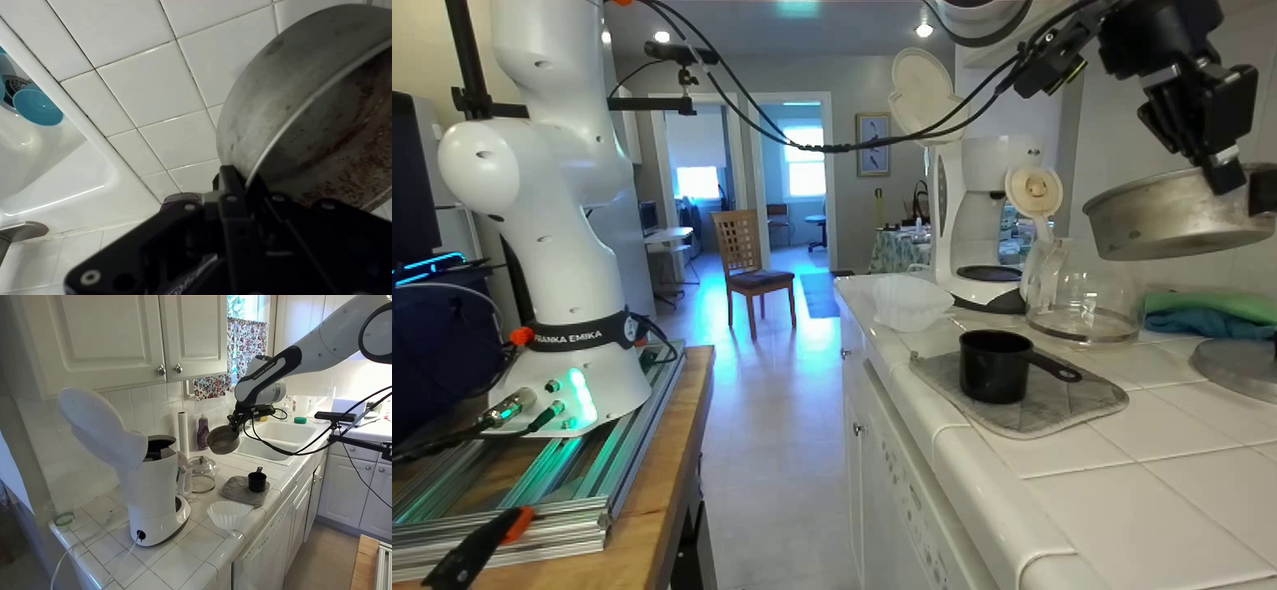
* **the pan at x=290, y=78 distance from viewpoint:** 122 mm
* **the surface at x=254, y=169–the pan at x=290, y=78 distance:** 42 mm
* **3D dist the surface at x=245, y=21 to the surface at x=59, y=195:** 502 mm
* **depth of the surface at x=59, y=195:** 617 mm
* **distance from the surface at x=71, y=56 to the surface at x=160, y=18:** 121 mm
